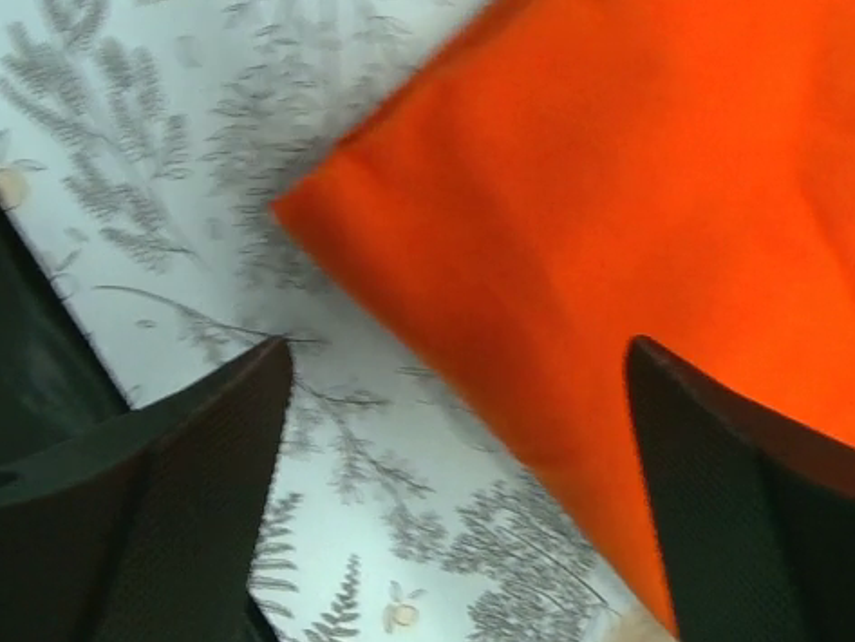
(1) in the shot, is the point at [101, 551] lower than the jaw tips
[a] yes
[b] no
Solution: a
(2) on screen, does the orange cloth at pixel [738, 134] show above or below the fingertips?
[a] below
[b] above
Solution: b
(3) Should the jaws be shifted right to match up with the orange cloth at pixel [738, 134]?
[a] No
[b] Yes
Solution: b
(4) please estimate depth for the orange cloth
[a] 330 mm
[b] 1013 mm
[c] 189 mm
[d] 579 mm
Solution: c
